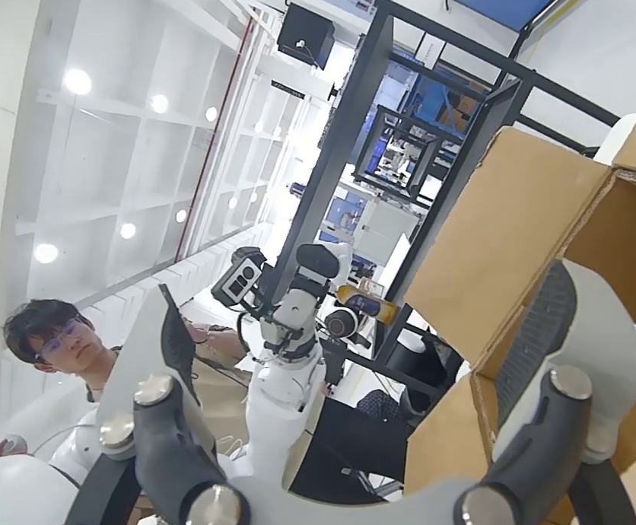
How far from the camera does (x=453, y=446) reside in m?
0.327

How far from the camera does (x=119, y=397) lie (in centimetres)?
9.2

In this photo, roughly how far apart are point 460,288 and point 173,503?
34.4 cm

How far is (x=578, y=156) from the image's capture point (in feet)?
0.921

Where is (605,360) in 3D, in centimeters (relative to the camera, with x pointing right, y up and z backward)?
(5.9, -2.1, -6.9)

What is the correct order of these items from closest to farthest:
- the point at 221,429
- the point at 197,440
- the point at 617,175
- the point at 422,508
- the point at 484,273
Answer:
the point at 422,508 → the point at 197,440 → the point at 617,175 → the point at 484,273 → the point at 221,429

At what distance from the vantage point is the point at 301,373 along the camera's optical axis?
0.527 meters

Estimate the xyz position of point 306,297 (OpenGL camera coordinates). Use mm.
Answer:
(-16, -48, -456)

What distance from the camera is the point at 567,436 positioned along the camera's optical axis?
61 millimetres

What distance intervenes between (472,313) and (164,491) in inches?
13.61

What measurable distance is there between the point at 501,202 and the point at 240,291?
33.6 cm

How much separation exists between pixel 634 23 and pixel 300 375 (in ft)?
8.136

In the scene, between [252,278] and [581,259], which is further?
[252,278]

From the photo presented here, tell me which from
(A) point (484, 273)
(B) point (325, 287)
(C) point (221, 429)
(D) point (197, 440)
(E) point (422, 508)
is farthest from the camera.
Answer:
(C) point (221, 429)

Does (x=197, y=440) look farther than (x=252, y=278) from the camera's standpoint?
No

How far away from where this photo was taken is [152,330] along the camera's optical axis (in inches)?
4.13

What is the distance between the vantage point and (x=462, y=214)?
0.354 m

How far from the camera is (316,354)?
1.727 feet

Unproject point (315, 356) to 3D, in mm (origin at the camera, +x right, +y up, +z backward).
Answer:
(-5, -138, -528)

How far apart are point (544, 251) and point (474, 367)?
0.458 ft

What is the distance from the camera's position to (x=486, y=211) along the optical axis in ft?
1.106

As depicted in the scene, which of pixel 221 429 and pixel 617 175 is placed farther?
pixel 221 429

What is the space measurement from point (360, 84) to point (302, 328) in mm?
605
